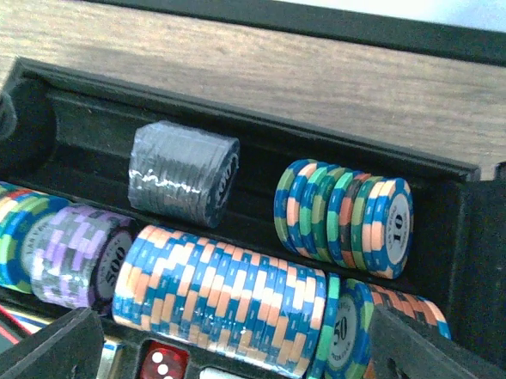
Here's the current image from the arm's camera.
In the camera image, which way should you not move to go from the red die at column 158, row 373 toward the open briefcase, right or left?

left

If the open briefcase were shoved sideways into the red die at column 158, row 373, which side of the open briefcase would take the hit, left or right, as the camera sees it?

left

